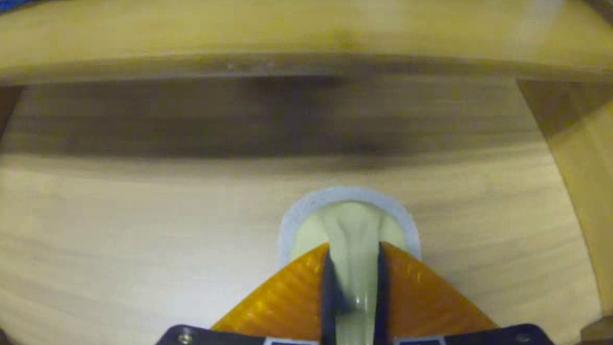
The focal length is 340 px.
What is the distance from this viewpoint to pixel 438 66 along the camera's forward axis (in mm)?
122

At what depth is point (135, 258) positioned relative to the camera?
0.186m

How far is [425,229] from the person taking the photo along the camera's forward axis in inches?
7.84

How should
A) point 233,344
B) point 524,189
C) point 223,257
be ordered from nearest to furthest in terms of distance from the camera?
1. point 233,344
2. point 223,257
3. point 524,189

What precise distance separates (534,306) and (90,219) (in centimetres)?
29.2

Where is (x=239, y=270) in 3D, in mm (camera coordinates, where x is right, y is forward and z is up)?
(-39, 187, -64)

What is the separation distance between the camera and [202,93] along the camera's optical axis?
241 millimetres

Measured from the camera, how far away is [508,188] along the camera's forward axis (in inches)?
8.34

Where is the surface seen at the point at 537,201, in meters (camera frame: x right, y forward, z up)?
(0.163, 0.207, -0.031)

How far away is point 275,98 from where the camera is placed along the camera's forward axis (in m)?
0.242

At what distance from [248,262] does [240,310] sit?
0.287 ft

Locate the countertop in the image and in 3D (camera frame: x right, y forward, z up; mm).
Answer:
[309, 13], at (0, 128, 75)

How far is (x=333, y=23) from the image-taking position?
0.410ft

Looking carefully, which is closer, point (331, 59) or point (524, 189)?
point (331, 59)

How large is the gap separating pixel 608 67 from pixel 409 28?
12.3 centimetres

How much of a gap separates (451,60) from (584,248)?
201 millimetres

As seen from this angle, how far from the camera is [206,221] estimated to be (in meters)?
0.199

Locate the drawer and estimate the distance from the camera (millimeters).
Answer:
(131,254), 187 millimeters

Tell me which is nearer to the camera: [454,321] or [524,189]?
[454,321]
